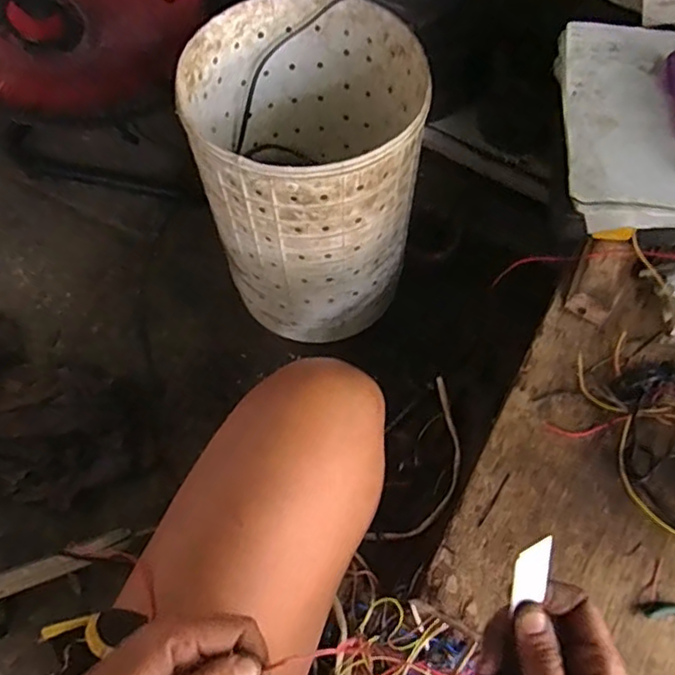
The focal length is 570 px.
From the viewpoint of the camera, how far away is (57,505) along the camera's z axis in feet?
2.508

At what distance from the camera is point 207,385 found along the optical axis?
2.708 ft

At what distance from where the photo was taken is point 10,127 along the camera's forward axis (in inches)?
40.82

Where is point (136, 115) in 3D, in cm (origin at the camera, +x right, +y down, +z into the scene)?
(-30.6, -33.8, 89.9)

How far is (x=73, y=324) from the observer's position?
893 millimetres

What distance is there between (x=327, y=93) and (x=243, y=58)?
4.83 inches

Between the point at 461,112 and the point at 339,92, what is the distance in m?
0.268

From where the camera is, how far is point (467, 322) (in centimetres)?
87.2

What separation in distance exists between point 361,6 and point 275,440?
484 mm

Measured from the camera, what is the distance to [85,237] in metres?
0.940

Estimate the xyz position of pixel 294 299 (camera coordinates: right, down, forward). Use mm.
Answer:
(-54, -48, 731)

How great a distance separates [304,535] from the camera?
1.460 feet

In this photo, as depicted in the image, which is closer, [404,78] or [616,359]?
[616,359]

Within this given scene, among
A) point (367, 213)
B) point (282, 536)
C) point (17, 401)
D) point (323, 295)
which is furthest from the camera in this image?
point (17, 401)

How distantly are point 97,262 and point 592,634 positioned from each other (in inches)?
33.70

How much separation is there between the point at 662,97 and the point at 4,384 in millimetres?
862

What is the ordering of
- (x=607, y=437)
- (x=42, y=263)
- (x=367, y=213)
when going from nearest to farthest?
(x=607, y=437)
(x=367, y=213)
(x=42, y=263)

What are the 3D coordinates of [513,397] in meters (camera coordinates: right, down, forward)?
(0.159, 0.054, 0.512)

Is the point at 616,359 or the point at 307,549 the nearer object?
the point at 307,549

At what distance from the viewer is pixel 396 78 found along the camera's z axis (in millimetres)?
679

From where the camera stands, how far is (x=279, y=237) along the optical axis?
2.016 ft

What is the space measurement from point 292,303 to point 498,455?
13.74 inches

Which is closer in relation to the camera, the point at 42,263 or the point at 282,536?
the point at 282,536
